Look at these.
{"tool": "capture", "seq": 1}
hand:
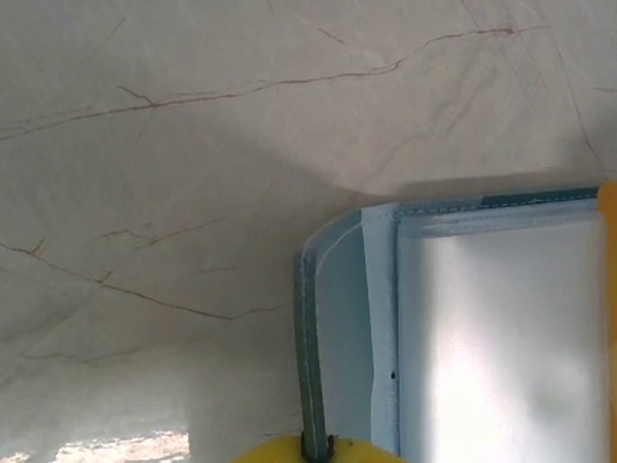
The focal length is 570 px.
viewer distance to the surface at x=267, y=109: 13.1 centimeters
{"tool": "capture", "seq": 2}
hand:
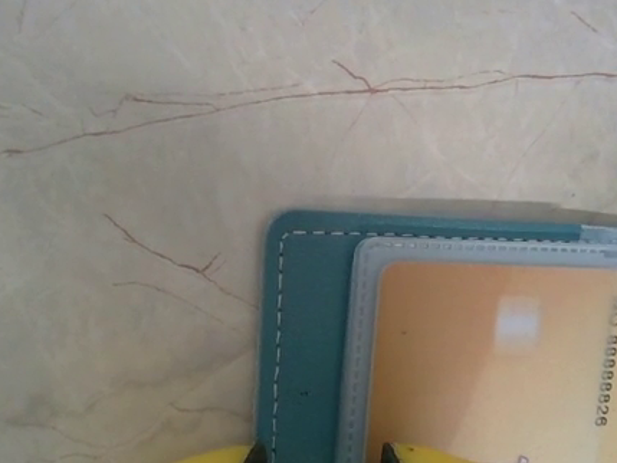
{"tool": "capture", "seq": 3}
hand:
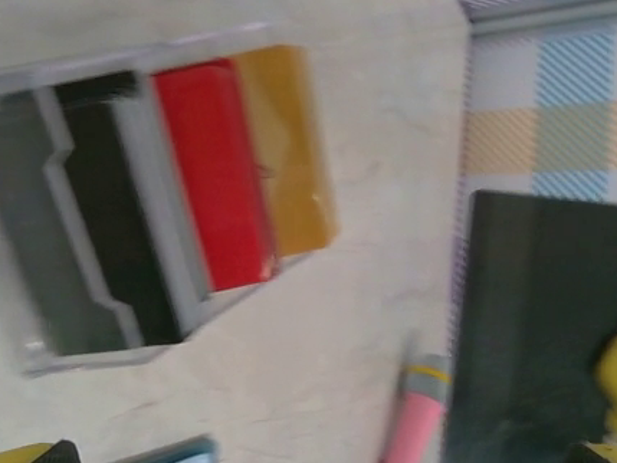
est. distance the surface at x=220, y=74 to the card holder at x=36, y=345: 12.3 centimeters
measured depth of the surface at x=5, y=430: 20.2 centimeters
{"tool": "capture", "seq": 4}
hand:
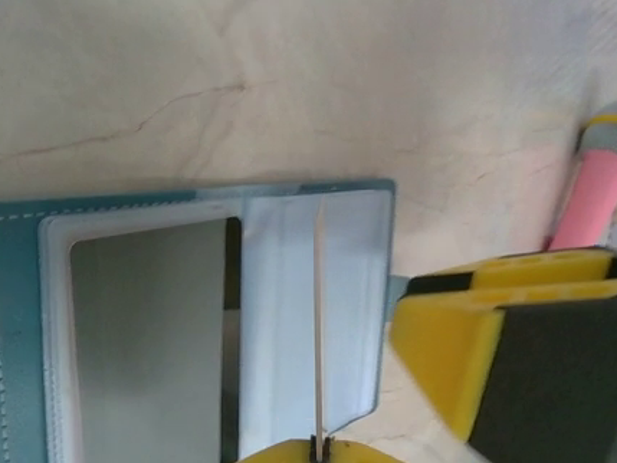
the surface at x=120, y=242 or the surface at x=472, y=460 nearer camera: the surface at x=120, y=242
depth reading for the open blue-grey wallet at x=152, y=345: 15.0 centimeters
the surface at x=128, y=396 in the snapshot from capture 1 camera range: 12.6 centimeters
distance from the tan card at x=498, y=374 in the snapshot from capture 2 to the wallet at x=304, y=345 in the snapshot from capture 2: 3.5 centimeters
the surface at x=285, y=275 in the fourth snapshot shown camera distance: 19.3 centimeters
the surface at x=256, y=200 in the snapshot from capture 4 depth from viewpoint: 18.3 centimeters
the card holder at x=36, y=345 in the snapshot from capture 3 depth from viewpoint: 21.3 centimeters
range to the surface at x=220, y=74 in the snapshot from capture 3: 20.6 centimeters
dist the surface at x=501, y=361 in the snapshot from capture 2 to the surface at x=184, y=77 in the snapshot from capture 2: 7.0 centimeters
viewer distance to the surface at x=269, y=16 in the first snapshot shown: 12.9 centimeters
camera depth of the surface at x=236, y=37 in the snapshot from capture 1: 12.7 centimeters
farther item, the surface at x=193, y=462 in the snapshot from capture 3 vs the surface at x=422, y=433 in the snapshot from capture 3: the surface at x=422, y=433 in the snapshot from capture 3
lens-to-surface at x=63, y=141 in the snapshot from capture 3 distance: 17.6 centimeters
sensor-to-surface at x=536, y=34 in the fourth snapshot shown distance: 32.6 centimeters
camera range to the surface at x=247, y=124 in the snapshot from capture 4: 17.5 centimeters
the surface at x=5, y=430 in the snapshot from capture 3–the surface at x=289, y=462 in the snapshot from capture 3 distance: 21.0 centimeters
